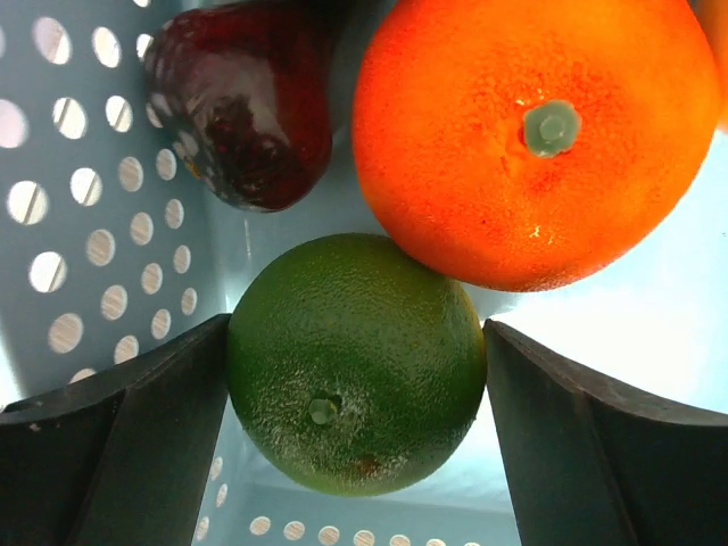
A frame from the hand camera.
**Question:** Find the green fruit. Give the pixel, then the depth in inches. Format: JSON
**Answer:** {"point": [355, 364], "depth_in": 4}

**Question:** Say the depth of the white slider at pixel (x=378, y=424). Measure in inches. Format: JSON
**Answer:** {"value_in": null}

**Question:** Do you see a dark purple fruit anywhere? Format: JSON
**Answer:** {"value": true}

